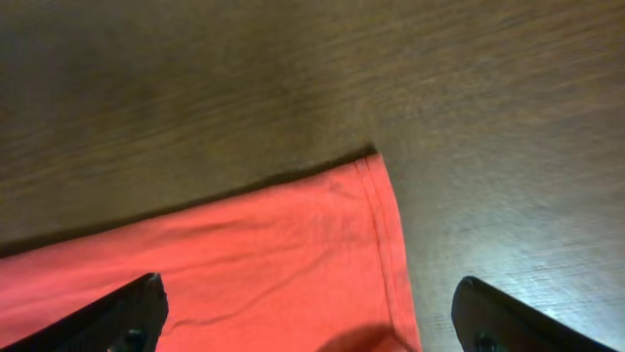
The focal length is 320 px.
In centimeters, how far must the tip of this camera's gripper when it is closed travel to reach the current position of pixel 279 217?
9.1

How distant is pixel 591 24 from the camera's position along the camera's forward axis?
0.488ft

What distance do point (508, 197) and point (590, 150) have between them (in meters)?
0.044

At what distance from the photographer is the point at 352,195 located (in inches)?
6.92

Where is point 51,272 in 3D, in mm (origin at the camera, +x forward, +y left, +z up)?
(213, 175, -66)

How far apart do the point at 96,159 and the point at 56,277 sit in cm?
8.9

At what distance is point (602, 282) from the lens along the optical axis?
0.535ft

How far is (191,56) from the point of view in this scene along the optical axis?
0.179 m

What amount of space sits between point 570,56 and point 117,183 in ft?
0.846

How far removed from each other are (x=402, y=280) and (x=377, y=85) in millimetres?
108

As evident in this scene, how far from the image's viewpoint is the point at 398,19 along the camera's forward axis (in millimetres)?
161

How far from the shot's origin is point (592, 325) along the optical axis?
167 mm

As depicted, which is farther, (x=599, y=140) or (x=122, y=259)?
(x=122, y=259)

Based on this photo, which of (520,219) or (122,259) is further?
(122,259)

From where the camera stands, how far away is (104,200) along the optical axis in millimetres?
200

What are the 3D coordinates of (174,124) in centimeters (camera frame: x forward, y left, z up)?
(18.6, 8.0, 2.9)

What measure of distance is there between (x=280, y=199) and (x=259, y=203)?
0.013m

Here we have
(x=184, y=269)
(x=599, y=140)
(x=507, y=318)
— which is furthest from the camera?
(x=184, y=269)

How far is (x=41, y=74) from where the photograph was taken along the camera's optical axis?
19.4cm

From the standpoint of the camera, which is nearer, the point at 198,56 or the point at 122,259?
the point at 198,56

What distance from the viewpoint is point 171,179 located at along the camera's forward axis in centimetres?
19.1

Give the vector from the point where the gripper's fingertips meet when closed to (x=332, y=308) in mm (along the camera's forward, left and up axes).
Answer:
(92, -14, -44)

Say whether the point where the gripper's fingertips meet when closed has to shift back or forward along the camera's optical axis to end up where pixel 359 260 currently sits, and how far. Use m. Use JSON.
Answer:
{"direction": "forward", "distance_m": 0.086}

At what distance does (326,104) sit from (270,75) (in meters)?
0.035

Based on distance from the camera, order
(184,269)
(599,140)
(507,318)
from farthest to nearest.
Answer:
(184,269), (599,140), (507,318)

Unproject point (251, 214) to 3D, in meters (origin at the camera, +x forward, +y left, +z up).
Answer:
(0.186, 0.034, -0.023)

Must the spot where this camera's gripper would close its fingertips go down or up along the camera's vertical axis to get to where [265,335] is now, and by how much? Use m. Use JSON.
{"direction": "down", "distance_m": 0.065}
